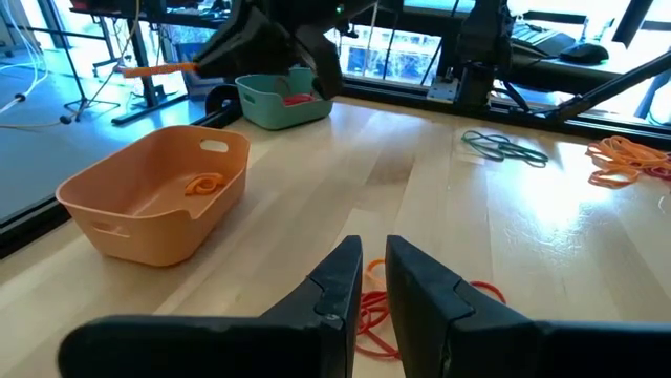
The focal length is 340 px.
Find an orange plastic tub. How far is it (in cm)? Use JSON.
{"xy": [145, 224], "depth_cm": 23.3}
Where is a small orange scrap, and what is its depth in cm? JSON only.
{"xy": [203, 185], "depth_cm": 35.7}
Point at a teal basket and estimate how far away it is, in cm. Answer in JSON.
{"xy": [276, 111], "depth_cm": 49.2}
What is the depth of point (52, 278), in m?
0.253
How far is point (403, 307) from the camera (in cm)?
8.0
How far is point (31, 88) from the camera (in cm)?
280.7
